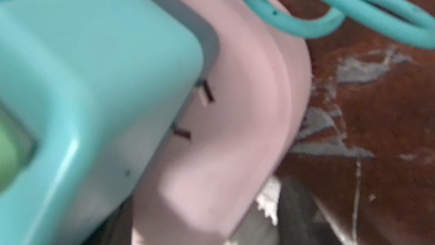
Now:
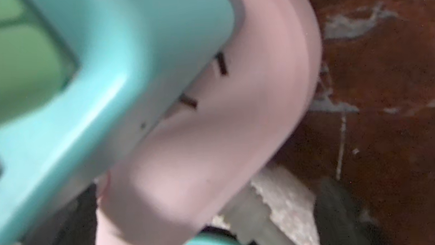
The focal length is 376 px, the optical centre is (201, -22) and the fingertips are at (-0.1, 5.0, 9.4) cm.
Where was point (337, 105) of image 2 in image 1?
[351, 150]
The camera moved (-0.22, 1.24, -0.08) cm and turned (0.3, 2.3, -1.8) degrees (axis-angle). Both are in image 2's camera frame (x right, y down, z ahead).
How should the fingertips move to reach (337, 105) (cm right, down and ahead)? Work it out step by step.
Match in image 1: (351, 150)
Lens distortion: small
Without the rotation = (351, 150) rotated by (-0.3, -2.3, 1.8) degrees = (329, 154)
Parallax in y = 154 - 105 = 49 px
Pixels from centre = 154 - (-22) = 176 px
Depth = (focal length * move down - pixels from centre * move ahead) / parallax = (376 * 1.24 - 176 * (-0.08)) / 49 = (466.24 - (-14.08)) / 49 = 480.32 / 49 = 9.8 cm
Right of the camera: about 3.5 cm
Down from the camera: about 3.1 cm
From the fingertips = (right, down, depth) - fingertips = (3.5, 3.1, 9.8) - (-0.1, 5.0, 9.4) = (3.6, -1.9, 0.4) cm
Between the fingers? maybe
